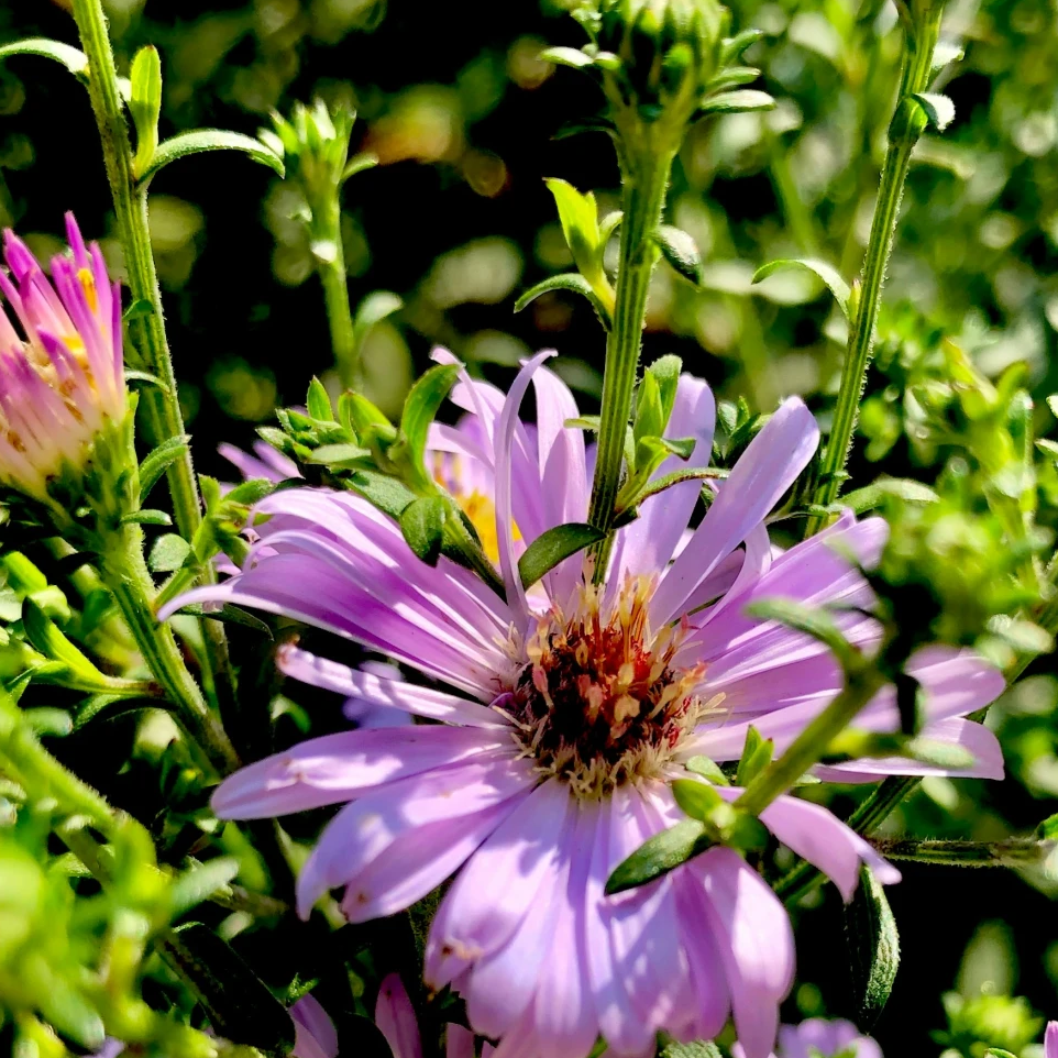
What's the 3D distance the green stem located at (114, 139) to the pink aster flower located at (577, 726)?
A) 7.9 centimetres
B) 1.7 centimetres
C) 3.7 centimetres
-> C)
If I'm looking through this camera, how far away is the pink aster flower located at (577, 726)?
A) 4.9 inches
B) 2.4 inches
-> A)
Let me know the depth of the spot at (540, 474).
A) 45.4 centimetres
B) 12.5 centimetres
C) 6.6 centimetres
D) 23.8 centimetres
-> B)
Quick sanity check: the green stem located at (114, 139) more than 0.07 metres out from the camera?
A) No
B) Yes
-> B)
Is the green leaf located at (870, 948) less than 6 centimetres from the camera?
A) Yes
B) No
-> B)
